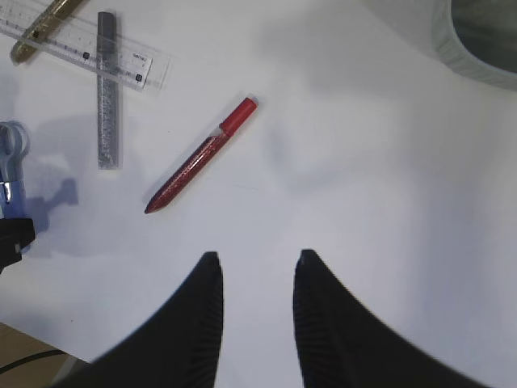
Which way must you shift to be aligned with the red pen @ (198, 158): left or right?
left
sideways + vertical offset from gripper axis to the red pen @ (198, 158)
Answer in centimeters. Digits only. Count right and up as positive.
-4.4, -4.6
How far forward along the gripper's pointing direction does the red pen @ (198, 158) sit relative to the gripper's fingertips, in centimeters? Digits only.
20.5
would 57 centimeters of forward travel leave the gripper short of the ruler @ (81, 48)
nope
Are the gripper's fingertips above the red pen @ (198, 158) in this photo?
nope
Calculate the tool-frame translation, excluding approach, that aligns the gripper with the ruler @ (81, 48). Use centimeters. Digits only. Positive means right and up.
-14.5, 3.2
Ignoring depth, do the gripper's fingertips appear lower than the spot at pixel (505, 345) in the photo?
nope
